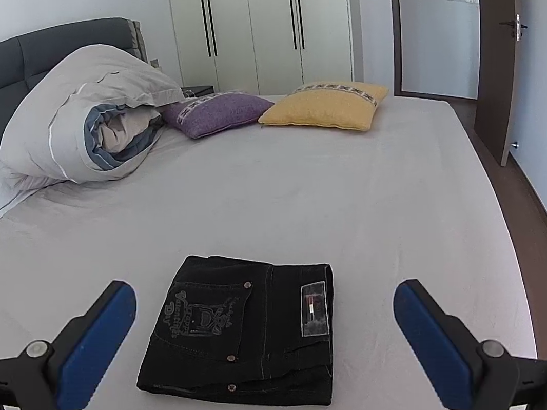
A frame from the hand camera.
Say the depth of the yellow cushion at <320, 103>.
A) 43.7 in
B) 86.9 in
A
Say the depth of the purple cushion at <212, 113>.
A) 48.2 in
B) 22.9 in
A
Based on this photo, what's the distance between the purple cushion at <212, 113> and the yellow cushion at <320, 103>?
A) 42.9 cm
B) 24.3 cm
A
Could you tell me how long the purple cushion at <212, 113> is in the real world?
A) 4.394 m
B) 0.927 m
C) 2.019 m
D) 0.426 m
D
